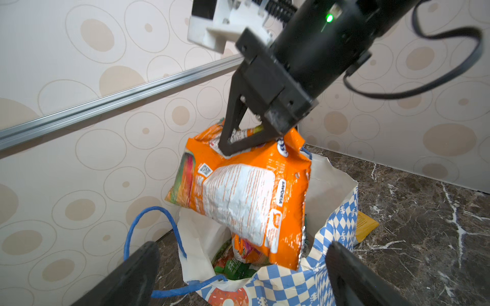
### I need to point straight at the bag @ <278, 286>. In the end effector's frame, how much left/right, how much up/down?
1.4 inches to the right / 4.2 inches down

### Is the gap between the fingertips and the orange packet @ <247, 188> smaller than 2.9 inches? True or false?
true

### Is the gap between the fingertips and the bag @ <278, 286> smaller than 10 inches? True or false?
true

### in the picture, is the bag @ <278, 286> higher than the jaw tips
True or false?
false

